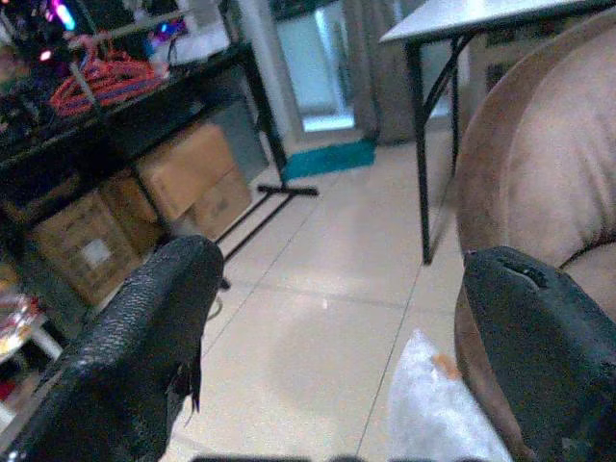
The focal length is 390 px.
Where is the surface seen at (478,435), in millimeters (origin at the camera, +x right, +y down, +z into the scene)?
(198, 243, 461)

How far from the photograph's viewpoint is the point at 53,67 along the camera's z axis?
3.857ft

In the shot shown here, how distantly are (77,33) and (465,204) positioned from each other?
4.218 ft

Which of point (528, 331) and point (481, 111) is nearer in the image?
point (528, 331)

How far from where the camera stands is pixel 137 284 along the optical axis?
0.072 metres

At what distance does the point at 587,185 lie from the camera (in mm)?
578

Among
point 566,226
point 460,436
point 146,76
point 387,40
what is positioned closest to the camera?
point 460,436

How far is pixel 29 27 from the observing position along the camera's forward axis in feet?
3.911

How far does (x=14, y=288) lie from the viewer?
1072 mm

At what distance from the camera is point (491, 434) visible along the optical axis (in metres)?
0.468

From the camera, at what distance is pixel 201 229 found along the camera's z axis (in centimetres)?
162.7

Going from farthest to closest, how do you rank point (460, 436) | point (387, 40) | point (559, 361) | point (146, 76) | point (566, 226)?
point (146, 76) > point (387, 40) > point (566, 226) > point (460, 436) > point (559, 361)

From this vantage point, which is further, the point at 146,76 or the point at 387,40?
the point at 146,76

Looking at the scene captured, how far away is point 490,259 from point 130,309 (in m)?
0.076

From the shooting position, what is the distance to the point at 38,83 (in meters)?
1.178

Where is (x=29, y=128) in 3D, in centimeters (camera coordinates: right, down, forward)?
(-86.3, -31.1, 119.4)

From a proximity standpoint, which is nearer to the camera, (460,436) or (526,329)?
(526,329)

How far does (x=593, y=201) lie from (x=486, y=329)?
632 mm

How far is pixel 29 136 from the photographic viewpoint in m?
1.140

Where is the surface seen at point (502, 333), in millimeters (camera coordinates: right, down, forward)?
(42, 23, 85)

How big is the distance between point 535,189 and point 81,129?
114.0 centimetres

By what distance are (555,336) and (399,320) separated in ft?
3.426

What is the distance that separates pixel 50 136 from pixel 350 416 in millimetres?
1088
